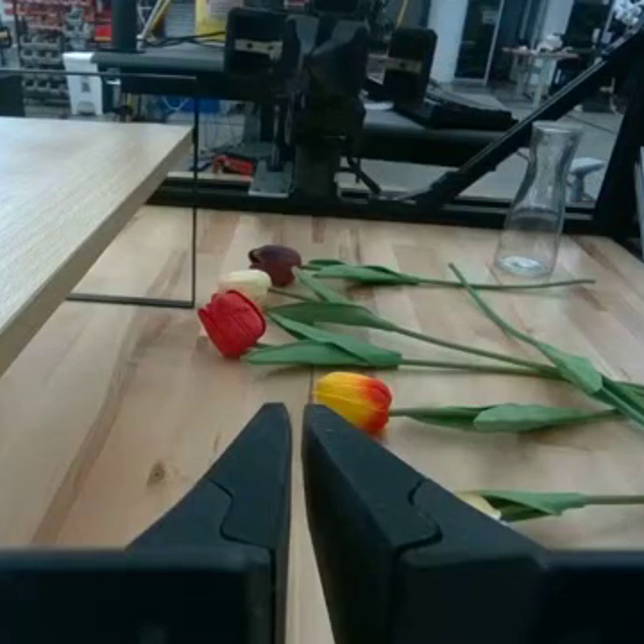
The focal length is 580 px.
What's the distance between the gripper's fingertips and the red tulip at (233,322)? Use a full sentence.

Right now, the red tulip at (233,322) is 29.8cm from the gripper tips.

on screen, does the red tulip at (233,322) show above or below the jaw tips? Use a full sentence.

The red tulip at (233,322) appears above the jaw tips in the image.

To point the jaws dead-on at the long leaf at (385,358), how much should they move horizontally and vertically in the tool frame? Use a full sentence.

Aligning the claw with the long leaf at (385,358) in the gripper's frame takes 8.8cm to the right and 10.6cm down.

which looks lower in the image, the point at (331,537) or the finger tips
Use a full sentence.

The point at (331,537) is lower in the image.

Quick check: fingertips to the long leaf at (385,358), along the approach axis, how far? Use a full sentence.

Measured along the approach axis, the fingertips are short of the long leaf at (385,358) by 28.2cm.

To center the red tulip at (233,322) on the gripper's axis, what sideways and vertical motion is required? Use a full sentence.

Aligning the claw with the red tulip at (233,322) in the gripper frame takes 1.9cm to the left and 8.0cm down.

